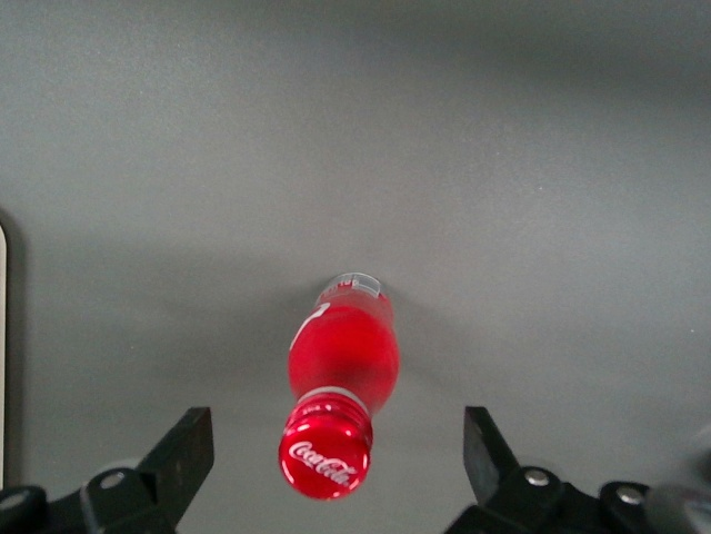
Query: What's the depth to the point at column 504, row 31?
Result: Approx. 0.275 m.
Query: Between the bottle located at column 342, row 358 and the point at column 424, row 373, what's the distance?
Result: Approx. 0.152 m.
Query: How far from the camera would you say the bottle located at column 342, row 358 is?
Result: Approx. 0.169 m.
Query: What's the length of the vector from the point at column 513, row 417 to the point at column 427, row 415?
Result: Approx. 0.064 m.
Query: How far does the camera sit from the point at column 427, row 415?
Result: Approx. 0.311 m.
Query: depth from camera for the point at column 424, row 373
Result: Approx. 0.307 m.
